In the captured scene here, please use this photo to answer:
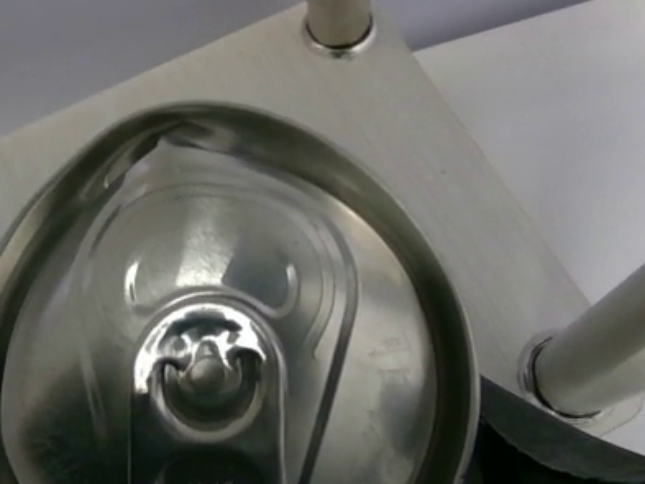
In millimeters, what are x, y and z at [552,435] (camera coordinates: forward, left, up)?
(80, -28, -24)

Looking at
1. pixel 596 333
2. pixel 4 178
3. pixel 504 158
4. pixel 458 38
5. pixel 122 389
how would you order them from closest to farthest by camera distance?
pixel 122 389
pixel 596 333
pixel 4 178
pixel 504 158
pixel 458 38

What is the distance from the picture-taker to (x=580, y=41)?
330 millimetres

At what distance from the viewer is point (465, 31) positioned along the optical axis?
340 mm

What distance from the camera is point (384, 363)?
0.082m

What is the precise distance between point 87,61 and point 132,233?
22.4 centimetres

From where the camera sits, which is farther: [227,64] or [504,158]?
[504,158]

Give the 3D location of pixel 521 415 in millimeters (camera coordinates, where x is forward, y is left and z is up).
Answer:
(88, -27, -24)

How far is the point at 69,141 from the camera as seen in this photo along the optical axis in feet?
0.775

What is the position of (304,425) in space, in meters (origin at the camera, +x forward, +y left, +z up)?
(0.078, 0.002, -0.022)

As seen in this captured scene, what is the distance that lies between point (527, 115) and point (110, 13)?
0.640 feet

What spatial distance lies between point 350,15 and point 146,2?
86 mm

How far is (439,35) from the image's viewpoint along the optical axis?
1.096 feet

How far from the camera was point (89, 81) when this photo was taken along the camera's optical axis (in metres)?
0.284

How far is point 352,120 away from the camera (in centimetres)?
23.8

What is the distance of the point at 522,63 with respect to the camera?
32.6 cm

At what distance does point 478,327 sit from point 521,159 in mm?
124

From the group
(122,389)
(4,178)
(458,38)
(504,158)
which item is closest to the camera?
(122,389)

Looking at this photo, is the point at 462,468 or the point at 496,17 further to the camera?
the point at 496,17

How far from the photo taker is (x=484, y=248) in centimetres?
21.9

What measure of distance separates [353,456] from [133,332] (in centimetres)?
3.1

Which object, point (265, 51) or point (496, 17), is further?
point (496, 17)

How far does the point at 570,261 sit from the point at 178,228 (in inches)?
9.53
